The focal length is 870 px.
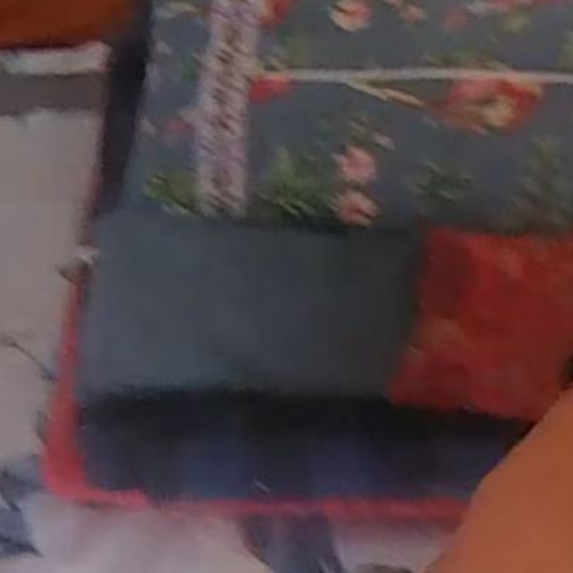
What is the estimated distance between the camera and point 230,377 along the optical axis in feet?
1.601

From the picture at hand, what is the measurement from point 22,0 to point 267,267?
0.333 meters

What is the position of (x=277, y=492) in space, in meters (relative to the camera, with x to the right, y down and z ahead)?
(-0.006, 0.117, 0.497)

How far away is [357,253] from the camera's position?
1.602 feet

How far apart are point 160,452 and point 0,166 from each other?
28.0 centimetres

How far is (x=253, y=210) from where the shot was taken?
50.8 centimetres

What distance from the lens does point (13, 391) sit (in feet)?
1.914

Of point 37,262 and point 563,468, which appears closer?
point 563,468

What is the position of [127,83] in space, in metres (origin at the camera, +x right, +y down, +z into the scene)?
(-0.104, -0.133, 0.561)

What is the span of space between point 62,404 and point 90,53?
11.16 inches

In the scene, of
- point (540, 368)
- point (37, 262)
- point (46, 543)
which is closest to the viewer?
point (540, 368)

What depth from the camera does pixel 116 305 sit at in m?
0.475

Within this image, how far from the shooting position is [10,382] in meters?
0.587

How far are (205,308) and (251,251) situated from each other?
0.136ft

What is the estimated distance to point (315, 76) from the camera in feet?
1.667

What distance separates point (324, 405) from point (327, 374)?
0.018 meters

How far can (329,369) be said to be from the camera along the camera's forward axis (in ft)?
1.604

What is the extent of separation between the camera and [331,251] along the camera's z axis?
1.609ft

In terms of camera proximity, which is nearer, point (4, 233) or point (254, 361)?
point (254, 361)

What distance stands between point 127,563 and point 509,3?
406 mm

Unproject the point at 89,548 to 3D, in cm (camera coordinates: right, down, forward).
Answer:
(-12.3, 16.3, 53.4)

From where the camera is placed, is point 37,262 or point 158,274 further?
point 37,262

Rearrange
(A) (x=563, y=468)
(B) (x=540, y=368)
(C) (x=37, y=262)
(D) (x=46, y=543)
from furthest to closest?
1. (C) (x=37, y=262)
2. (D) (x=46, y=543)
3. (B) (x=540, y=368)
4. (A) (x=563, y=468)
